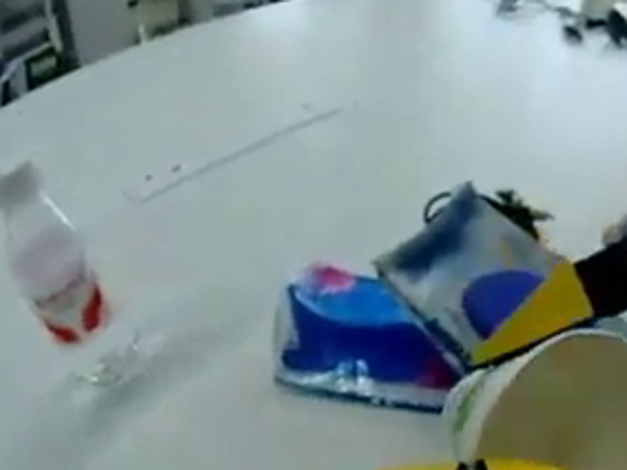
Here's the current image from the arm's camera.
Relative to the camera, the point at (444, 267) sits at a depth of 296 millimetres.
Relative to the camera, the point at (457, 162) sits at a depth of 498 millimetres.
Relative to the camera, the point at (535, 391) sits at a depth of 112 millimetres.
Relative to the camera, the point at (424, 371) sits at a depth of 297 millimetres.
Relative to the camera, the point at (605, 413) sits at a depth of 109 millimetres.
